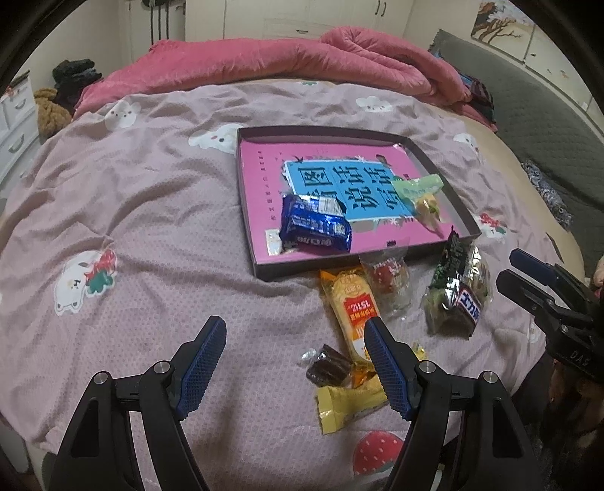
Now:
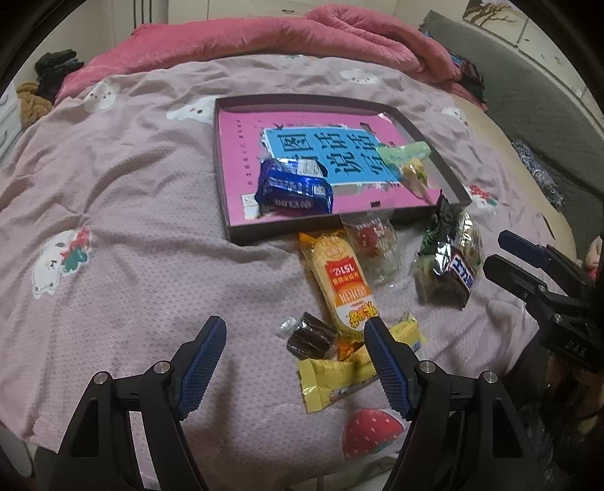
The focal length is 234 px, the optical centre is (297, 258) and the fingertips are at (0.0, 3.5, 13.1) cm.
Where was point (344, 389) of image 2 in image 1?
[357, 413]
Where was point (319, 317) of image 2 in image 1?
[336, 349]
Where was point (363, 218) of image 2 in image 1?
[379, 258]
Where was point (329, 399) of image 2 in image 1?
[343, 422]
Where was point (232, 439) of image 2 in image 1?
[251, 456]
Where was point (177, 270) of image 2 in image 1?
[205, 302]
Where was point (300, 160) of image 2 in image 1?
[321, 197]
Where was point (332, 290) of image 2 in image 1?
[349, 324]
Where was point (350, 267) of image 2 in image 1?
[366, 303]
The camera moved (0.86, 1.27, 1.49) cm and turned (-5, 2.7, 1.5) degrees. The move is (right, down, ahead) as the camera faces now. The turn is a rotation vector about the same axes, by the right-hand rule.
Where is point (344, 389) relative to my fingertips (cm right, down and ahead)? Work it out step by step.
Same point in image 1: (357, 413)
Lens distortion: too large to triangulate
Depth ≈ 13.7 cm
Right of the camera ≈ 3.2 cm
Down from the camera ≈ 8.8 cm
Offset = (right, down, depth) − fingertips = (3.2, 8.8, 13.7) − (0.0, 3.5, 13.1) = (3.2, 5.3, 0.6) cm
Would the fingertips close on that exact spot? no
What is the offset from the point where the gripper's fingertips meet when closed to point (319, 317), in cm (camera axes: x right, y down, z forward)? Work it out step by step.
Same point in image 1: (336, 349)
Lens distortion: small
With the camera's turn undone = (336, 349) rotated by (5, -2.7, -1.5) degrees = (326, 325)
Shift in y = 325 − 317 = 8 px, too small to triangulate
Depth ≈ 17.2 cm
Right of the camera ≈ 1.7 cm
Down from the camera ≈ 4.5 cm
Offset = (right, down, depth) − fingertips = (1.7, 4.5, 17.2) − (0.0, 3.5, 13.1) = (1.7, 1.0, 4.1) cm
Would the fingertips close on that exact spot? no
